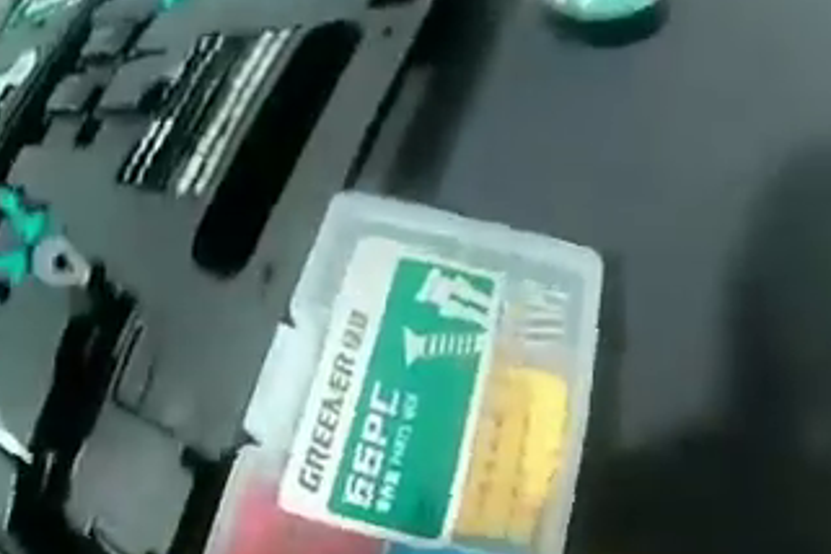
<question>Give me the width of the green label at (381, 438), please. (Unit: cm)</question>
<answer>That'd be about 3 cm.</answer>
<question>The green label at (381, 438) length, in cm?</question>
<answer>I'd guess 6 cm.</answer>
